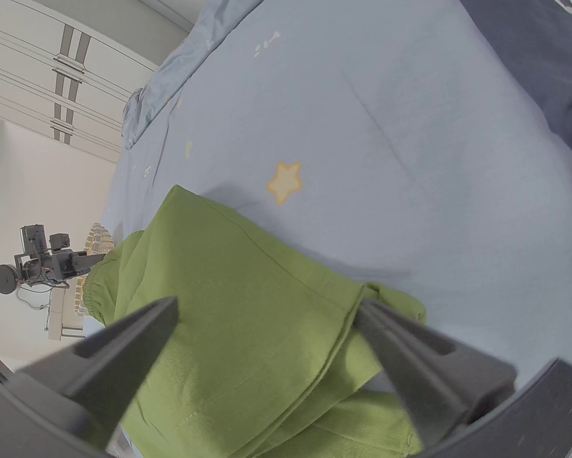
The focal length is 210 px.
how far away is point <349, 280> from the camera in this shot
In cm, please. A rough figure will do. 11
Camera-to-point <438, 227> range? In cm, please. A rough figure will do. 9
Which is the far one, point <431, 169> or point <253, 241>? point <253, 241>
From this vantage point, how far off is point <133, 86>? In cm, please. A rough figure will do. 94
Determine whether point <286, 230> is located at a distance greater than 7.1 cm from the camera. yes
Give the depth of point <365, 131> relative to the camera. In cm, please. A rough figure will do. 13
